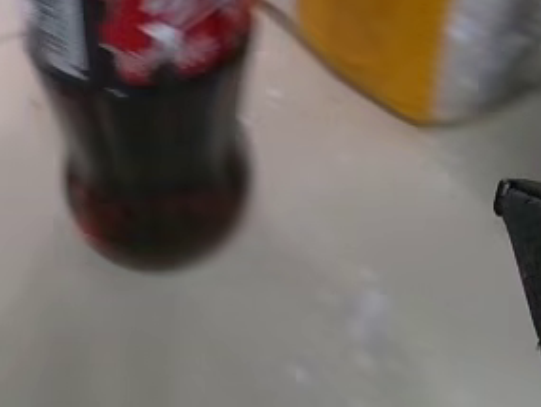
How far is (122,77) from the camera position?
171 millimetres

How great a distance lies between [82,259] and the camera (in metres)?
0.230

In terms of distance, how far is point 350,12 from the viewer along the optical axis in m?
0.256

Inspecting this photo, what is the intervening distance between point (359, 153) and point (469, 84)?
41 millimetres

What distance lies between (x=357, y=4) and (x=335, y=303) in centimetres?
9.9

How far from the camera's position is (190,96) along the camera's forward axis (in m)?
0.182

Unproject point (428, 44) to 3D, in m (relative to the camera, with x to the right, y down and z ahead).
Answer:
(0.048, -0.050, 0.237)

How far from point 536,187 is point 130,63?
0.099 meters

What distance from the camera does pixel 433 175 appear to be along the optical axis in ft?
0.834

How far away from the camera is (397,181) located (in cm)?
25.2

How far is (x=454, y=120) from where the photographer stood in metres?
0.265

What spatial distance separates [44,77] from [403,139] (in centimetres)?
13.0

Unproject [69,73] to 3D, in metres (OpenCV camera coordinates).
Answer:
(-0.048, -0.031, 0.174)

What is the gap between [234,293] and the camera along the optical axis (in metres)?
0.224

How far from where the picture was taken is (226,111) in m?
0.200

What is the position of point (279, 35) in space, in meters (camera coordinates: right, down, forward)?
(0.004, -0.067, 0.297)
